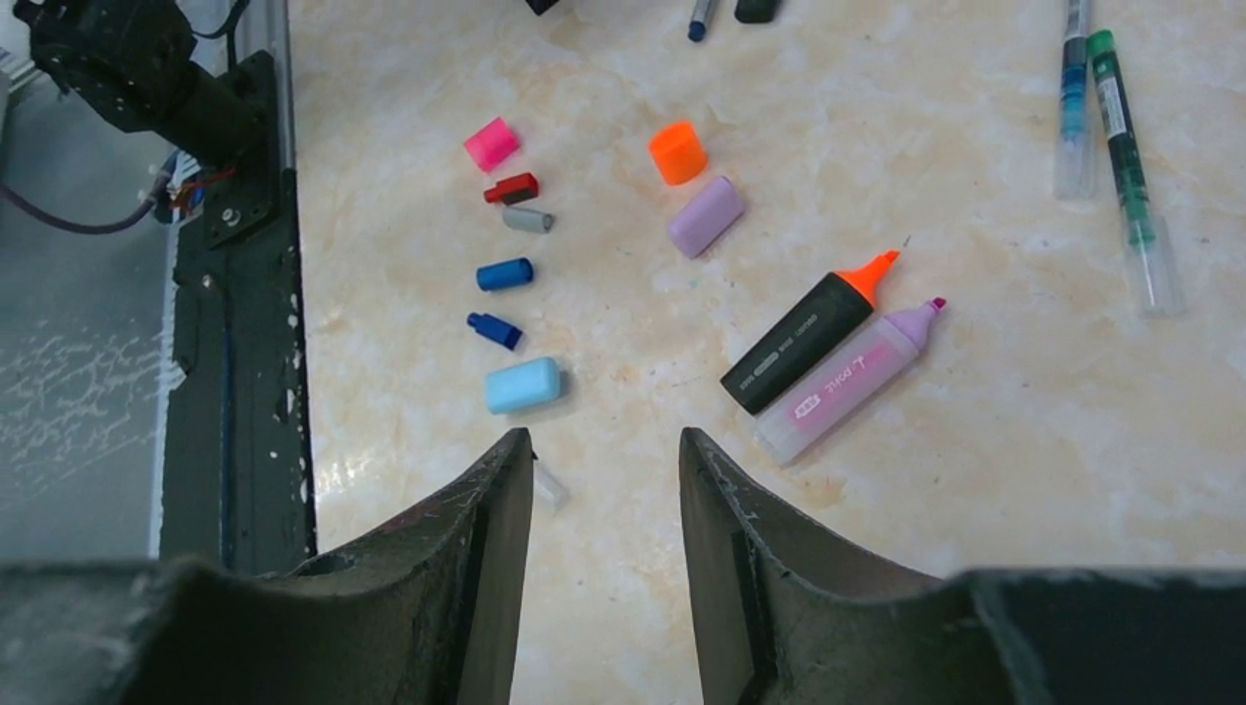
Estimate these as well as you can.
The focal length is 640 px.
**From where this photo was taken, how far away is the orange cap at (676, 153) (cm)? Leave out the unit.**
33.8

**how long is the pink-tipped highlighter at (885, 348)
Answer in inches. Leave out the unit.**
4.0

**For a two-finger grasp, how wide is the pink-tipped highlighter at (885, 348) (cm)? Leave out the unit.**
2.3

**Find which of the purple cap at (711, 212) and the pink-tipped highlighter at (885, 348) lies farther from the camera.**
purple cap

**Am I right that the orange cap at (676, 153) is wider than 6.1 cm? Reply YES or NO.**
NO

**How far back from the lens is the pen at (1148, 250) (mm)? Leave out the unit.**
258

